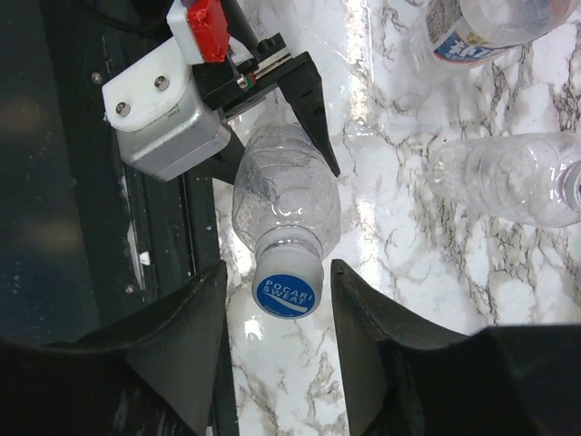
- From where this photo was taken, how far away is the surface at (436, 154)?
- around 0.378 metres
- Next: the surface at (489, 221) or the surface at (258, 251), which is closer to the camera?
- the surface at (258, 251)
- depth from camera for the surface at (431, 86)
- around 0.365 metres
